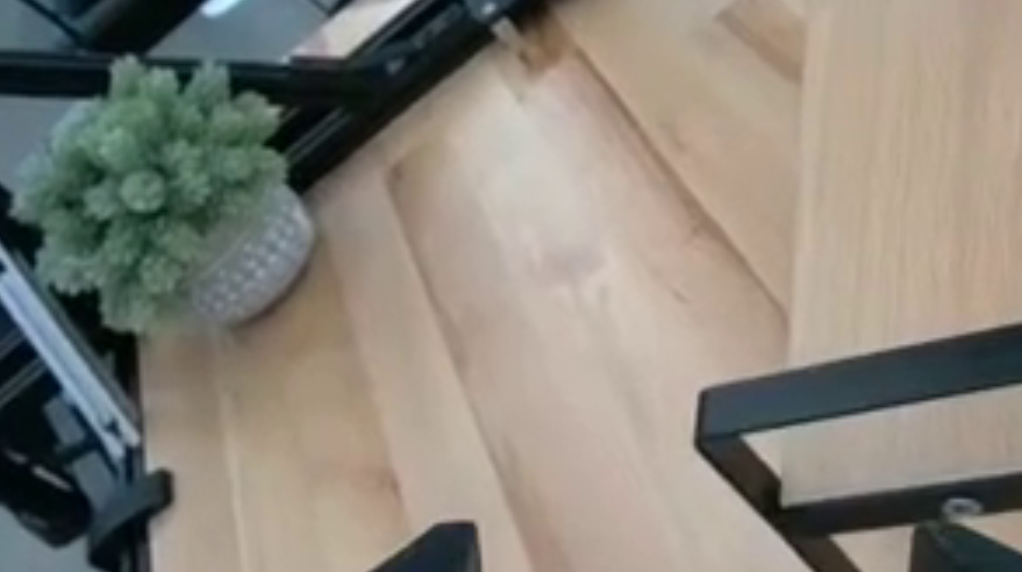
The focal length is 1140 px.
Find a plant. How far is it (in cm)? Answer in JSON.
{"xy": [162, 169], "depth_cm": 57.6}
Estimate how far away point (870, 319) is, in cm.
23.7
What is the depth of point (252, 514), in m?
0.56
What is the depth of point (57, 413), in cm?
75.1
